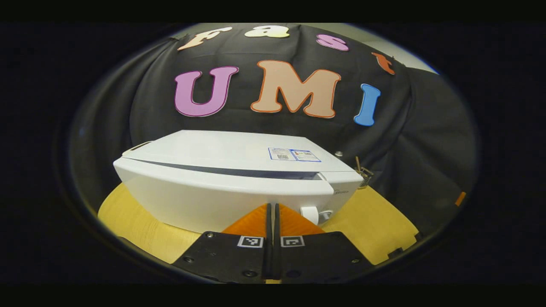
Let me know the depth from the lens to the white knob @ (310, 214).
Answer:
The camera is 14.2 cm from the white knob @ (310, 214).
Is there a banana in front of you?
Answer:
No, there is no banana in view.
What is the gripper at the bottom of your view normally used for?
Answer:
Grasping and holding objects
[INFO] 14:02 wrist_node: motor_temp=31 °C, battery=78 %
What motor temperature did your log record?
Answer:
31 °C
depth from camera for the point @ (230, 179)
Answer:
The camera is 13.8 cm from the point @ (230, 179).
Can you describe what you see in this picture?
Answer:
A white box-shaped appliance or cabinet sits on a yellowish wooden surface in front of a black cloth with colorful letters on it, with a gripper at the bottom of the view.
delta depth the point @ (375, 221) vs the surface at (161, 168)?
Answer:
Something like 19.1 cm.
